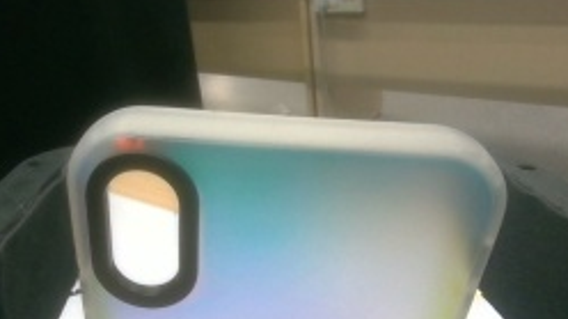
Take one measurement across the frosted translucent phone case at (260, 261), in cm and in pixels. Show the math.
True span ≈ 6.6 cm
Opposite edges: (79, 261), (484, 261)
Span in the image = 484 − 79 = 405 px
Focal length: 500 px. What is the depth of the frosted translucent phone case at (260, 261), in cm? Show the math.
Depth = focal length × true span / span in the image = 500 × 6.6 / 405 = 8.1 cm
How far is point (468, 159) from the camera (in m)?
0.074
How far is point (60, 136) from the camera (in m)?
1.524
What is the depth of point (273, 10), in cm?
179.2
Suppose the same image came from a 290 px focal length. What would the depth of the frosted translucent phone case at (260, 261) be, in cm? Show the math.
Depth = focal length × true span / span in the image = 290 × 6.6 / 405 = 4.7 cm
